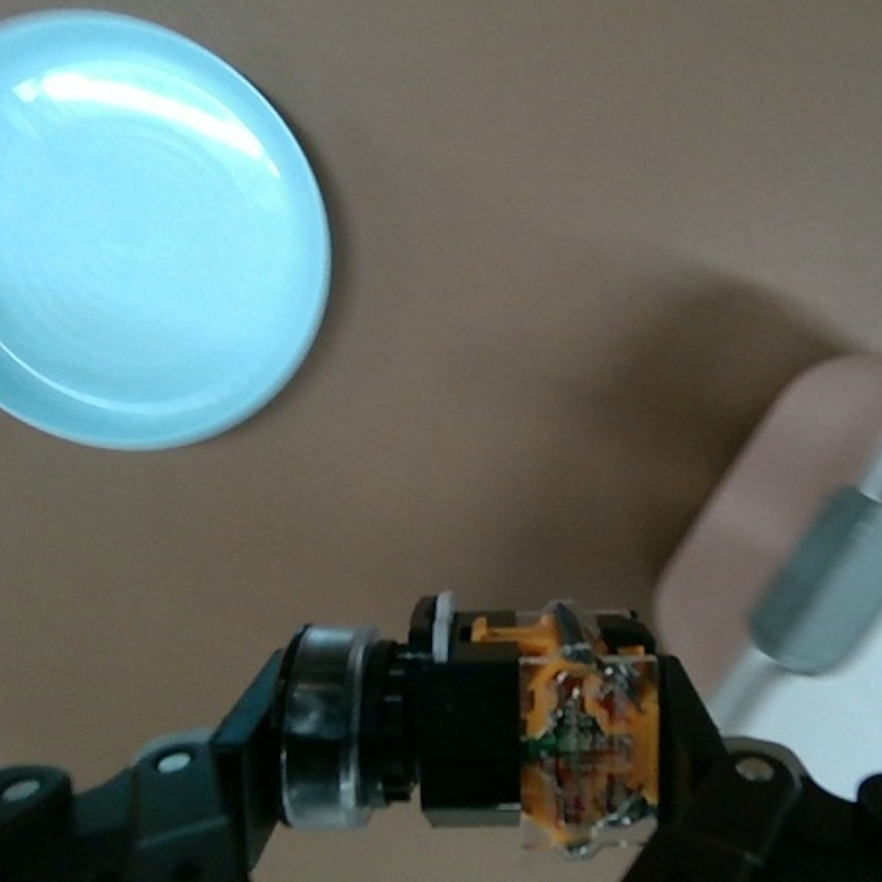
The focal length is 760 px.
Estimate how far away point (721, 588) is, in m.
0.347
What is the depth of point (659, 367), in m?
0.392
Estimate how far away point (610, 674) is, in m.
0.128
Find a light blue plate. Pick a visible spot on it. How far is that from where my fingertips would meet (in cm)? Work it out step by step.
Where the fingertips would meet: pixel (476, 708), depth ≈ 16.4 cm
Light blue plate: pixel (113, 220), depth ≈ 33.7 cm
Forward = object depth - fingertip depth = 33.7 - 16.4 = 17.3 cm
Right of the fingertips ≈ -17.4 cm
Down from the fingertips ≈ -15.3 cm
Total distance = √(forward² + right² + down²) = √(17.3² + (-17.4)² + (-15.3)²) = 28.9 cm
